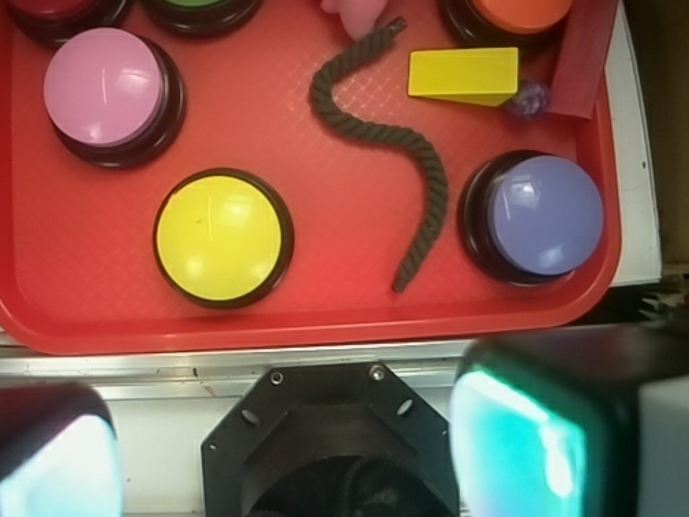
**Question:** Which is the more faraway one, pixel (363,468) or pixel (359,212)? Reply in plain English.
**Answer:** Between pixel (359,212) and pixel (363,468), the one that lies farther from the camera is pixel (359,212).

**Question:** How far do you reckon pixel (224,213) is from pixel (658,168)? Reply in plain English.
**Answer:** In the real scene, pixel (224,213) and pixel (658,168) are separated by 31 centimetres, point to point.

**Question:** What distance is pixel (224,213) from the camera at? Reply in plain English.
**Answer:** The camera is separated from pixel (224,213) by 25 centimetres.

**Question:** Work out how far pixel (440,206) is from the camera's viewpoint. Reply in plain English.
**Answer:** Measured from the camera, pixel (440,206) is 29 centimetres away.

